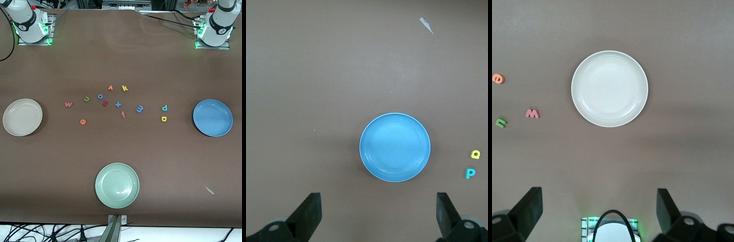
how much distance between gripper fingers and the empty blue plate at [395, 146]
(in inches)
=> 15.7 inches
